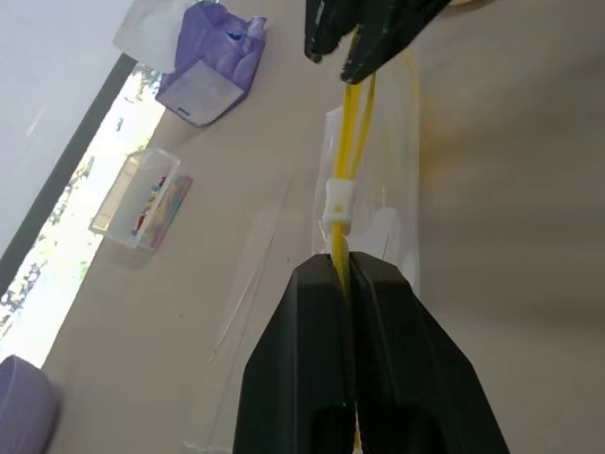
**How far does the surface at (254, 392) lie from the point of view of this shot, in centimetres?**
6.3 centimetres

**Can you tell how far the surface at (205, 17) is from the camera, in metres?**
0.410 metres

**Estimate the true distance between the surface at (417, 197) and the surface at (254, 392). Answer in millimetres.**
152 millimetres

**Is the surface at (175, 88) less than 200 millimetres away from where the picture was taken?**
no

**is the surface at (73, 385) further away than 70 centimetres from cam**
no

